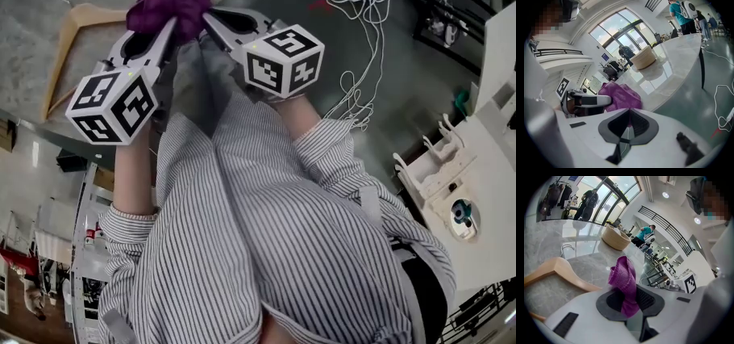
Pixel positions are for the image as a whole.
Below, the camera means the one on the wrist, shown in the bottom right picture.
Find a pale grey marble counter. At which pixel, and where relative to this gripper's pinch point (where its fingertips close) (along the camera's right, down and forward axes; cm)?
(586,262), offset (-14.3, -4.4, 2.1)

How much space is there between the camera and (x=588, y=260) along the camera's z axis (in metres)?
0.140

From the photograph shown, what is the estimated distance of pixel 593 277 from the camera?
117mm

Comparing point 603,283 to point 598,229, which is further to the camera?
point 598,229

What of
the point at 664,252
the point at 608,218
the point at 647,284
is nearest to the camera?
the point at 647,284

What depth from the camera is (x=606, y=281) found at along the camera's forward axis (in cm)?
13.6

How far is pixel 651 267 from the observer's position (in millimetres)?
3262

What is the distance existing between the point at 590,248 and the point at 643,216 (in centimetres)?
540.0

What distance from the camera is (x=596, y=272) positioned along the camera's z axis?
13.5cm

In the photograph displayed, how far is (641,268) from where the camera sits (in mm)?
346

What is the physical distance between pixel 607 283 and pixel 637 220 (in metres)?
6.843

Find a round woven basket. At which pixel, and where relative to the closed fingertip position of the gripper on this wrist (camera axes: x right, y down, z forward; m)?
(614, 238), offset (-0.081, -0.171, 0.141)

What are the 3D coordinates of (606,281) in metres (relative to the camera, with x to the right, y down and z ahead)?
(-0.068, 0.065, 0.137)

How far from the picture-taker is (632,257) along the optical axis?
383 mm

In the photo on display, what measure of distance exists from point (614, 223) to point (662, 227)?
12.567ft

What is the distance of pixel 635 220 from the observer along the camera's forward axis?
475.6 cm

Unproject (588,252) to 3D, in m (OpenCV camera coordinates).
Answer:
(-0.155, -0.027, 0.159)

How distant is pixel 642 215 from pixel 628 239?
523.5cm

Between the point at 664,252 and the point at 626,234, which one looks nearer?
the point at 626,234
